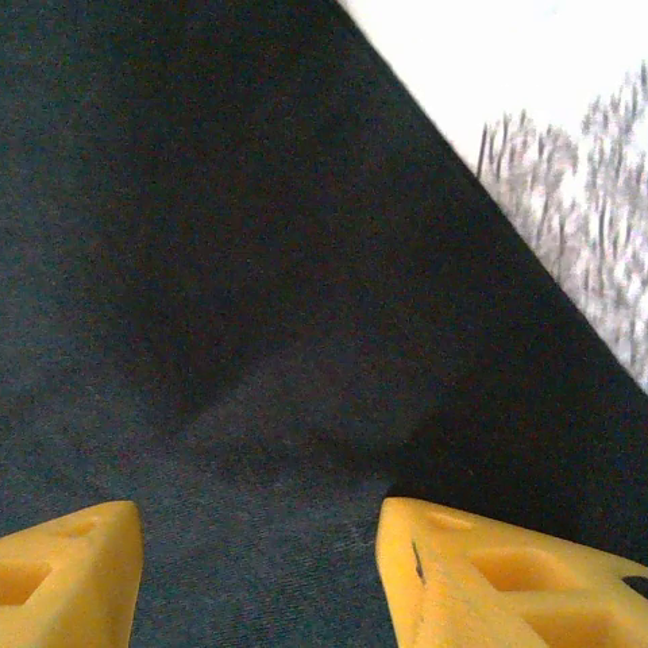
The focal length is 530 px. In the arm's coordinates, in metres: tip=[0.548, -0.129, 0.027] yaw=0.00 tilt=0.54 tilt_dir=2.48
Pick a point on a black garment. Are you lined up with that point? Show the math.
Black garment: pixel (92, 203)
Where the gripper would land: (281, 504)
Offset right in the image ≈ -0.041 m
Offset up in the image ≈ 0.059 m
Image right, in the arm's axes = (cos(yaw), sin(yaw)) = (cos(0.00), sin(0.00)) = (1.000, 0.000)
Image up, in the arm's axes = (-sin(yaw), cos(yaw)) = (0.000, 1.000)
Move = offset right × image right + offset up × image up = -0.041 × (1.000, 0.000) + 0.059 × (0.000, 1.000) = (-0.041, 0.059) m
Goal = tip + move = (0.548, -0.129) + (-0.041, 0.059) = (0.507, -0.070) m
Length of the move = √((-0.041)² + 0.059²) = 0.072 m
Lined up (within 0.02 m)? 0.072 ≥ 0.02, so no
